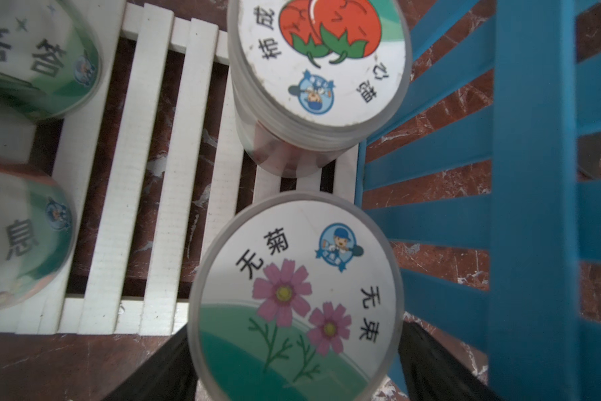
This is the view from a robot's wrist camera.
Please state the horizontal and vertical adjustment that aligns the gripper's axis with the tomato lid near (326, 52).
right by 1.0 centimeters, up by 9.8 centimeters
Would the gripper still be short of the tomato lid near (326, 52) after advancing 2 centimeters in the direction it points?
yes
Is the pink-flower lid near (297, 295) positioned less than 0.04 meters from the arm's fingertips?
yes
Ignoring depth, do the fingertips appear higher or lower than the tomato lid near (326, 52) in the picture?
lower
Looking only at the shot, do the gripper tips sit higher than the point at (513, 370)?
yes
